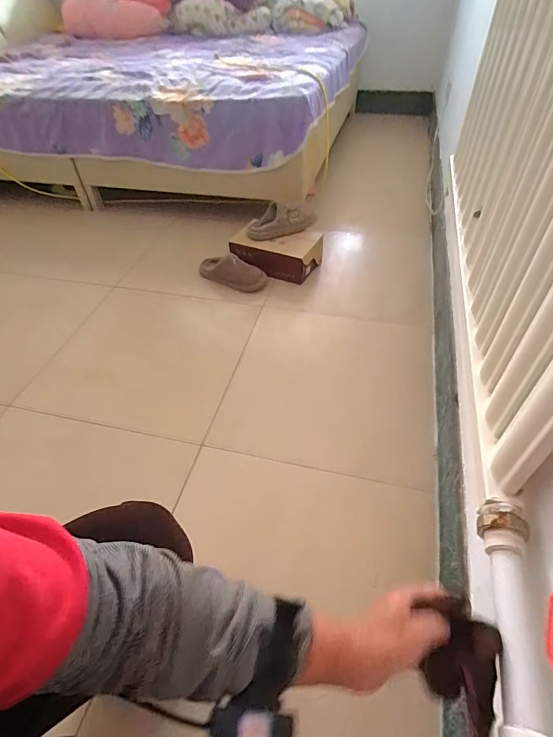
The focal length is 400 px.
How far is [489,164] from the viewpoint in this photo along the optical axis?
145.9 centimetres

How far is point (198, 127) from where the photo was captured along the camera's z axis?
156.9 centimetres

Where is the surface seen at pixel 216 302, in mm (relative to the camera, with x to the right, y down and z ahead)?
(-221, -245, 1473)

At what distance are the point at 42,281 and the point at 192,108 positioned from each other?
2.938ft

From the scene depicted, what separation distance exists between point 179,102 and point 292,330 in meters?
0.970

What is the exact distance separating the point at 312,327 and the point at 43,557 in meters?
1.148

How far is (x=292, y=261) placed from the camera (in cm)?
148.1

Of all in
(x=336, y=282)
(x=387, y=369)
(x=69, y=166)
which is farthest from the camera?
(x=69, y=166)

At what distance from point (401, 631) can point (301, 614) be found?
0.098 metres

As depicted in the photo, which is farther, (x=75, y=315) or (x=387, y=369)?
(x=75, y=315)

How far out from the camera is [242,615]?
33.5cm

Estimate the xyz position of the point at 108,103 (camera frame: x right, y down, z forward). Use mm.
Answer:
(-665, -1053, 1588)

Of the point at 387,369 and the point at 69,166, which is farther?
the point at 69,166

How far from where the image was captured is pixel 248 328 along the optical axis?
4.396ft

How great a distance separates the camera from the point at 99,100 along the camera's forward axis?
5.213 ft

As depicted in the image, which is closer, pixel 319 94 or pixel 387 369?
pixel 387 369

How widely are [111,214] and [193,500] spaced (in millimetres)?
1636

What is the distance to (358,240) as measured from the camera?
175.3 cm

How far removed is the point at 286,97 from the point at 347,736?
67.34 inches

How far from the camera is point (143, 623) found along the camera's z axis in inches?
12.33

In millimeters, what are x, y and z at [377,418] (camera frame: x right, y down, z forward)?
(293, 144, 1155)

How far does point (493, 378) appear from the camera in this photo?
587 millimetres

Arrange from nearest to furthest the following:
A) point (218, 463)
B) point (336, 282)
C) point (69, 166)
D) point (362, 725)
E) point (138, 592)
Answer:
point (138, 592) < point (362, 725) < point (218, 463) < point (336, 282) < point (69, 166)
